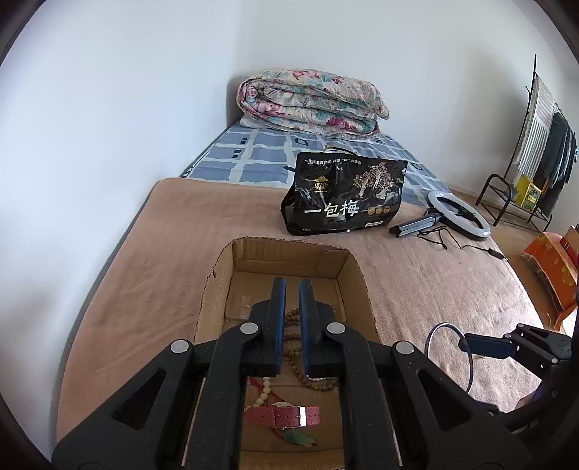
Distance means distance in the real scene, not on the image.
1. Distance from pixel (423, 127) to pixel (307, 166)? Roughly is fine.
161 cm.
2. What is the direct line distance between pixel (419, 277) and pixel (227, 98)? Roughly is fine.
101 cm.
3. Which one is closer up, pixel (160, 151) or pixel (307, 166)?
Pixel (307, 166).
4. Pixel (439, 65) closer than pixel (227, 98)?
No.
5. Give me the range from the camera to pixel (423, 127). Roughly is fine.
139 cm.
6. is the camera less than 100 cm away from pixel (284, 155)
Yes.
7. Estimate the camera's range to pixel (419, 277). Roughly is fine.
35 cm.
